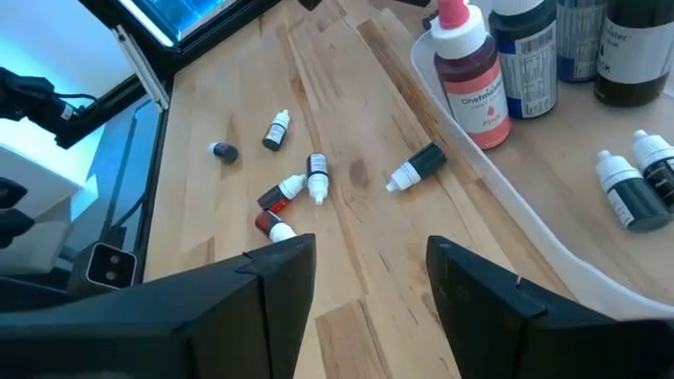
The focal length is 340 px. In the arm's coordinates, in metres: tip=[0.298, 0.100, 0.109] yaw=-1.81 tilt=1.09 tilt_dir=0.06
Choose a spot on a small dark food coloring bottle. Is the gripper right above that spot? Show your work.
Small dark food coloring bottle: pixel (637, 205)
Going straight down, the gripper lands at: (466, 335)
Gap right in the image: about 0.099 m
Gap up in the image: about 0.047 m
Image right, in the arm's axes = (cos(yaw), sin(yaw)) = (cos(-1.81), sin(-1.81)) = (-0.237, -0.972)
Image up, in the arm's axes = (-sin(yaw), cos(yaw)) = (0.972, -0.237)
Move = gap right * image right + gap up * image up = 0.099 * (-0.237, -0.972) + 0.047 * (0.972, -0.237) = (0.022, -0.107) m
New position = tip + move = (0.298, 0.100) + (0.022, -0.107) = (0.320, -0.007) m
Length of the move = sqrt(0.022^2 + (-0.107)^2) = 0.109 m
Lined up (within 0.02 m)? 0.109 >= 0.02, so no
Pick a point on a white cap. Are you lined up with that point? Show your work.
White cap: pixel (614, 168)
Going straight down, the gripper lands at: (466, 335)
Gap right in the image: about 0.099 m
Gap up in the image: about 0.071 m
Image right, in the arm's axes = (cos(yaw), sin(yaw)) = (cos(-1.81), sin(-1.81)) = (-0.237, -0.972)
Image up, in the arm's axes = (-sin(yaw), cos(yaw)) = (0.972, -0.237)
Move = gap right * image right + gap up * image up = 0.099 * (-0.237, -0.972) + 0.071 * (0.972, -0.237) = (0.046, -0.113) m
New position = tip + move = (0.298, 0.100) + (0.046, -0.113) = (0.344, -0.013) m
Length of the move = sqrt(0.046^2 + (-0.113)^2) = 0.122 m
Lined up (within 0.02 m)? 0.122 >= 0.02, so no
